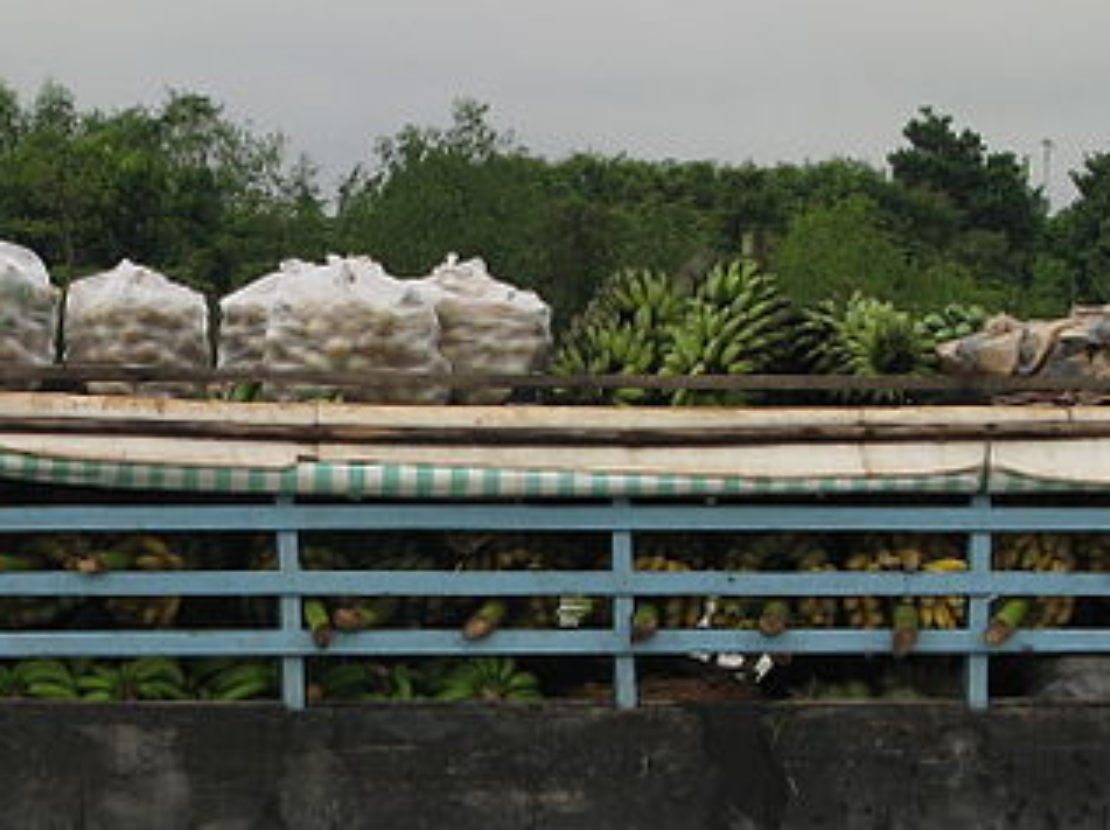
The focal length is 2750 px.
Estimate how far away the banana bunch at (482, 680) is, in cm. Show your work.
Edge pixels: (425, 680), (539, 680)
Actual size ≈ 29.5 cm
Apparent size = 539 - 425 = 114 px
Depth = focal length × actual size / apparent size = 2750 × 29.5 / 114 = 711.6 cm
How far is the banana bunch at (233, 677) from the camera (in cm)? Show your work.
Edge pixels: (176, 686), (280, 686)
Actual size ≈ 26.9 cm
Apparent size = 280 - 176 = 104 px
Depth = focal length × actual size / apparent size = 2750 × 26.9 / 104 = 711.3 cm
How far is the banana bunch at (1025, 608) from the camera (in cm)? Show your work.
Edge pixels: (1007, 537), (1007, 643)
Actual size ≈ 27.6 cm
Apparent size = 643 - 537 = 106 px
Depth = focal length × actual size / apparent size = 2750 × 27.6 / 106 = 716.0 cm
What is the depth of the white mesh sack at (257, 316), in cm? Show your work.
Edge pixels: (290, 259), (237, 379)
Actual size ≈ 35.2 cm
Apparent size = √((290 - 237)² + (379 - 259)²) = 131 px
Depth = focal length × actual size / apparent size = 2750 × 35.2 / 131 = 738.9 cm
